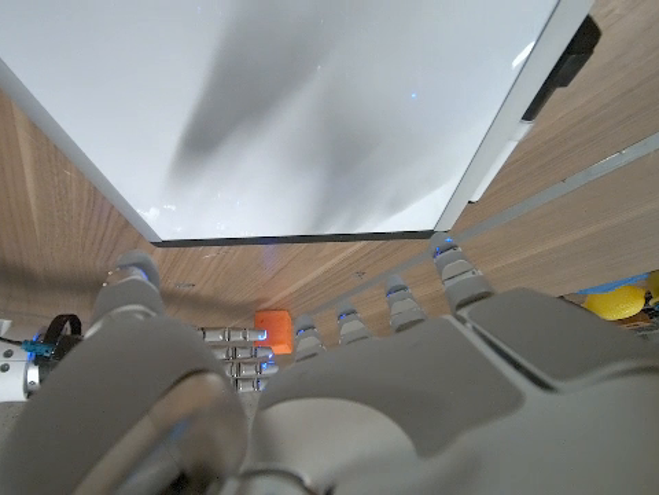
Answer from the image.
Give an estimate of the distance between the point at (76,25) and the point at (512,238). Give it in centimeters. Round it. approximately 37 cm
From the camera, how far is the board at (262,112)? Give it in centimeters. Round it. approximately 17 cm
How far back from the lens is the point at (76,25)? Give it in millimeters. approximately 130 mm
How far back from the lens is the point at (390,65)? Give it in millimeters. approximately 159 mm
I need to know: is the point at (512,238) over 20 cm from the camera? yep
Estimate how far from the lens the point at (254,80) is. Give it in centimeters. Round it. approximately 16 cm
